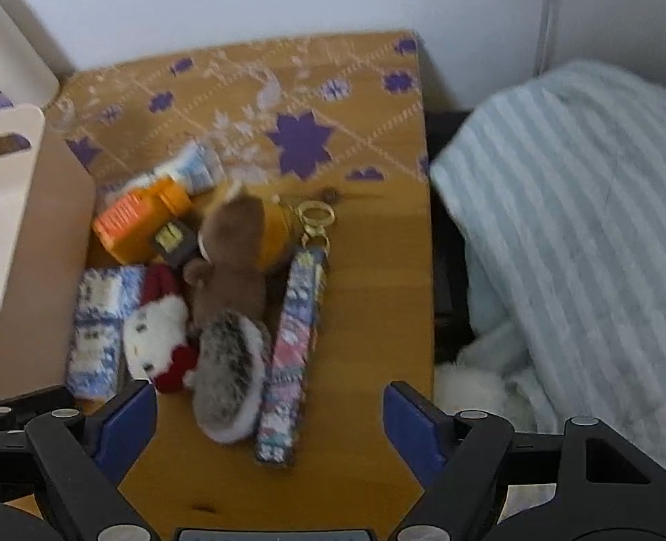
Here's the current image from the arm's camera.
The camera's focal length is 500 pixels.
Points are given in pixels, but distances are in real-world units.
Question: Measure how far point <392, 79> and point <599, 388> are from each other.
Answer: 342 mm

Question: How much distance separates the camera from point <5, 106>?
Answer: 523 mm

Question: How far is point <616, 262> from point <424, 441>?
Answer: 313 mm

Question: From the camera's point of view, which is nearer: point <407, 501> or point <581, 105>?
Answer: Point <407, 501>

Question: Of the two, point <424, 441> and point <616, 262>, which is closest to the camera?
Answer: Point <424, 441>

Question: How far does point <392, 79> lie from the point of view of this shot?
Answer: 480 mm

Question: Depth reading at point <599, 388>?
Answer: 330 mm

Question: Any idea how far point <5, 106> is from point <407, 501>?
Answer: 630 mm

